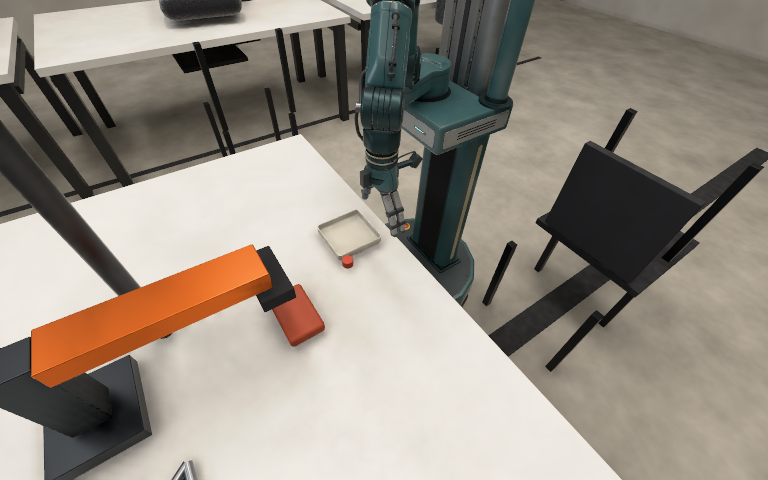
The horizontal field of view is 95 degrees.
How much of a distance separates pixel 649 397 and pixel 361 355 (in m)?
1.38

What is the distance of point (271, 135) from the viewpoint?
2.66 meters

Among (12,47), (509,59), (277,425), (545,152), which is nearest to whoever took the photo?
(277,425)

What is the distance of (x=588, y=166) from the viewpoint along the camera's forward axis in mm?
1160

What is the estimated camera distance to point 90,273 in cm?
85.0

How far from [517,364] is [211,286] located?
1.34m

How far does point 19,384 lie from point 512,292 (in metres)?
1.71

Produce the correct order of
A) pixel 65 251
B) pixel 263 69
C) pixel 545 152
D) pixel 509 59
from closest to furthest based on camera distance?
pixel 509 59, pixel 65 251, pixel 545 152, pixel 263 69

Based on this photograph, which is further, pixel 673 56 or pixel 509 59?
pixel 673 56

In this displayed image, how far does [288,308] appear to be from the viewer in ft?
2.51

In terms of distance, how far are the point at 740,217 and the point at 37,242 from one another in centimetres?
335.8

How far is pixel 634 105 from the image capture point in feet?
10.35

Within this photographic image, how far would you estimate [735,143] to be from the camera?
108.61 inches

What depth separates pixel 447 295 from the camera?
32.83 inches

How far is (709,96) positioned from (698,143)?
40.82 inches

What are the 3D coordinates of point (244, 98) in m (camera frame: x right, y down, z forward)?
(-1.215, -1.233, 3.054)

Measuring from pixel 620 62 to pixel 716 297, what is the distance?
318.2 cm

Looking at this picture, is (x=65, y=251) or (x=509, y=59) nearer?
(x=509, y=59)

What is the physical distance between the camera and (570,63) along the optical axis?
378.0cm

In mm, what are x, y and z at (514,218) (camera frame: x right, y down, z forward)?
(787, -130, 2113)

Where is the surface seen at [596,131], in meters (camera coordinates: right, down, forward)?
(1.714, -0.875, 2.828)

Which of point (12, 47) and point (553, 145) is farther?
point (553, 145)

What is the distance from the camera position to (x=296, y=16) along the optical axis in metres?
2.27
